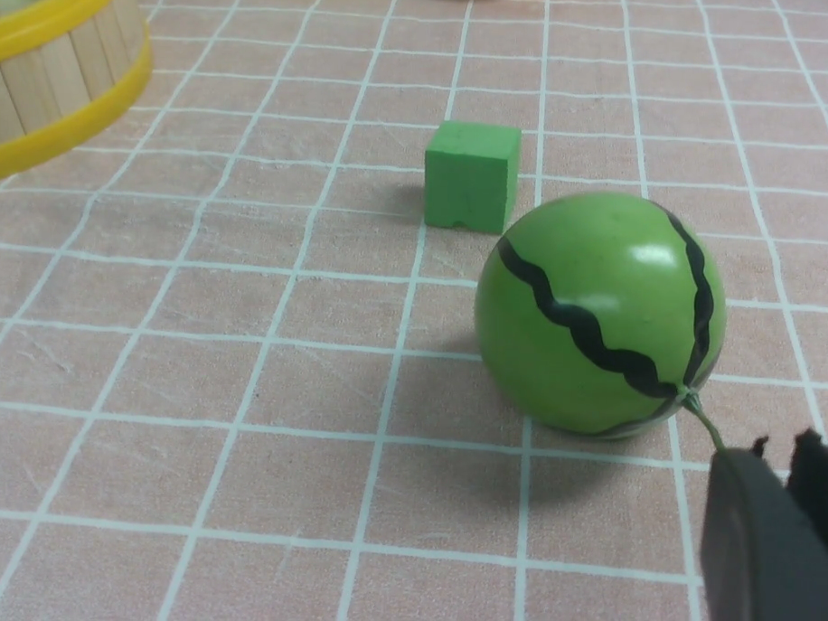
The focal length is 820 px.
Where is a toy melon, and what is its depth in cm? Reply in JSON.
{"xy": [599, 305], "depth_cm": 22.3}
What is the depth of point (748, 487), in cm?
9.7
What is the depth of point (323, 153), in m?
0.40
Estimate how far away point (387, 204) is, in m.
0.37
